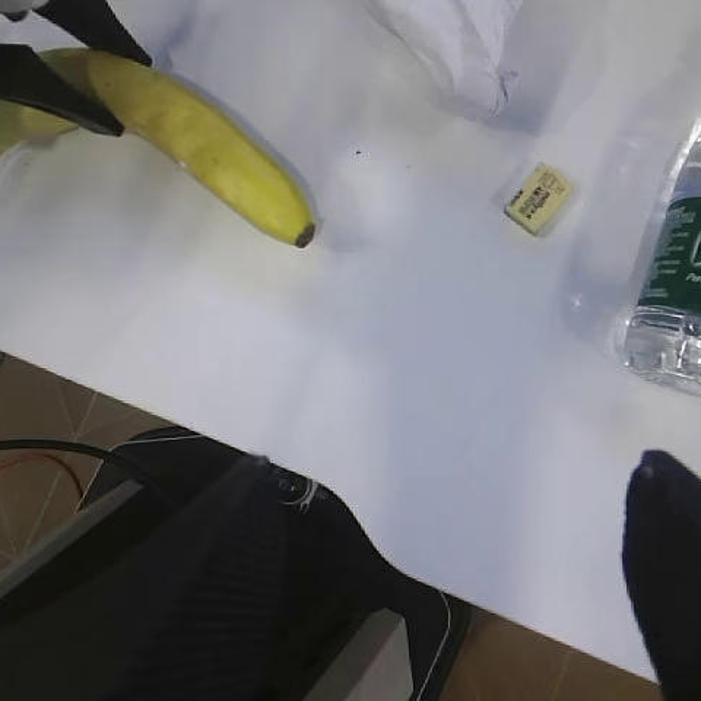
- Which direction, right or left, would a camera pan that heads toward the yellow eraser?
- right
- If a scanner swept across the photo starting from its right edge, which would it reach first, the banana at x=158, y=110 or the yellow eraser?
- the yellow eraser
